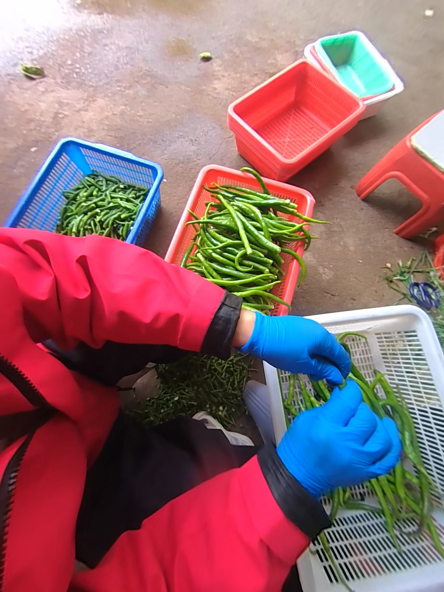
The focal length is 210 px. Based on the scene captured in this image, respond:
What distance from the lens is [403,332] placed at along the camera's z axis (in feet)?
1.529

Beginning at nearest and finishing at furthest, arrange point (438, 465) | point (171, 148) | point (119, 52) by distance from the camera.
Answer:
1. point (438, 465)
2. point (171, 148)
3. point (119, 52)

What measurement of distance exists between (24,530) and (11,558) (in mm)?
16

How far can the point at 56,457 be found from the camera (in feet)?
0.672

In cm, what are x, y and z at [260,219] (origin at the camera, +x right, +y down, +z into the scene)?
(10.2, -20.4, 55.8)

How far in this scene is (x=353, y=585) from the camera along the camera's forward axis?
0.336 metres

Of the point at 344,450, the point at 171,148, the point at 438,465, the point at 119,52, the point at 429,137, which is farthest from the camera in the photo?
the point at 119,52

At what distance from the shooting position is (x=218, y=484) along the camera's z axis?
0.856 feet

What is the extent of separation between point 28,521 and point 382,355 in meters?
0.651

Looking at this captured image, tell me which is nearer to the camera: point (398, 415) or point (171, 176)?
point (398, 415)

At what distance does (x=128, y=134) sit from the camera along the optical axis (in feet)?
3.115

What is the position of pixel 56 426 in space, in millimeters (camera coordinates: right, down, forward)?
(-170, 135, 214)

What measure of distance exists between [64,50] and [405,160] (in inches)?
65.42

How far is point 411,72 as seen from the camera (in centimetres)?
110.1

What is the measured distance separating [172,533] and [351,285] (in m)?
0.877

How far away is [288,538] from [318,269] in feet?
2.608

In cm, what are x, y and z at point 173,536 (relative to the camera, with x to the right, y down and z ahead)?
(-5.4, 26.5, 23.0)

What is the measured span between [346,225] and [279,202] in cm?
49.6

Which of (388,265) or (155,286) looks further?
(388,265)

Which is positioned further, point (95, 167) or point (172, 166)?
point (172, 166)

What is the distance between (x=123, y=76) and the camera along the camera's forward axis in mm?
1051

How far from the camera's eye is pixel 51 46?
3.462 feet

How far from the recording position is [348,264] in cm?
85.1
